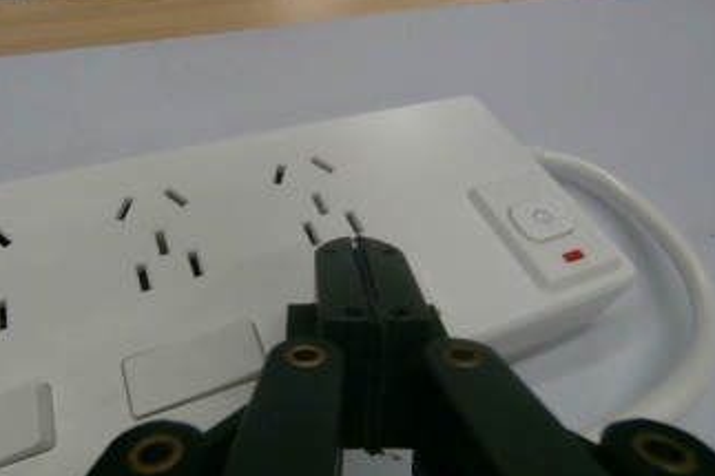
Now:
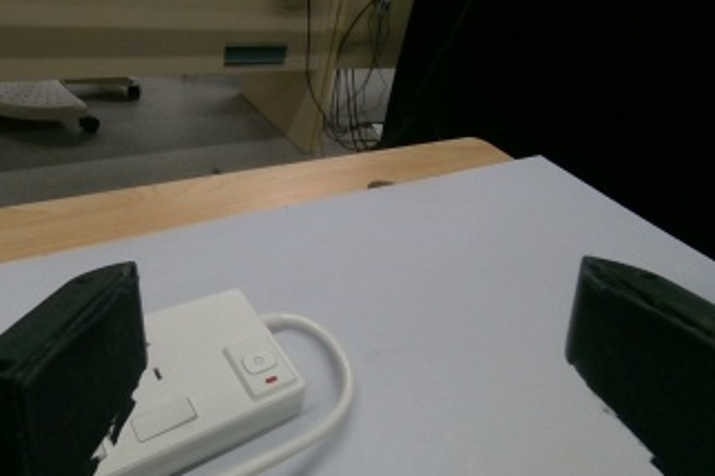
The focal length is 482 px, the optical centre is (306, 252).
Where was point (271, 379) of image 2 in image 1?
[572, 256]
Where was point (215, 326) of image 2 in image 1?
[446, 152]
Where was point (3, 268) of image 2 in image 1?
[93, 55]
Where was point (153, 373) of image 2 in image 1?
[346, 220]
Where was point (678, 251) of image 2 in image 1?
out of view
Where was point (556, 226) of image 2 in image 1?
out of view
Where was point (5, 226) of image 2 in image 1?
[101, 14]
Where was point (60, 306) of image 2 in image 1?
on the gripper
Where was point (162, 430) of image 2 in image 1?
hidden
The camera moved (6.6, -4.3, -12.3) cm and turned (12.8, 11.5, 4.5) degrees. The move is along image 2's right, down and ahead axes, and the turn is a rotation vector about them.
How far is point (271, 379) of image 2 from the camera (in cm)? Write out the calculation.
Match in image 1: (572, 256)
Lens distortion: small
Without the rotation = (572, 256) rotated by (-12.8, -11.5, -4.5) degrees = (465, 345)
Parallax in x = 465 − 271 = 194 px
Pixels from centre = 465 − 306 = 159 px
Depth = (focal length × move right − pixels from centre × move ahead) / parallax = (482 × 6.6 − 159 × (-12.3)) / 194 = (3181.2 − (-1955.7)) / 194 = 5136.9 / 194 = 26.5 cm
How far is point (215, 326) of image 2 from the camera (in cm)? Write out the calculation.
Match in image 1: (446, 152)
Lens distortion: small
Without the rotation = (446, 152) rotated by (-12.8, -11.5, -4.5) degrees = (340, 257)
Parallax in x = 340 − 215 = 125 px
Pixels from centre = 340 − 306 = 34 px
Depth = (focal length × move right − pixels from centre × move ahead) / parallax = (482 × 6.6 − 34 × (-12.3)) / 125 = (3181.2 − (-418.2)) / 125 = 3599.4 / 125 = 28.8 cm
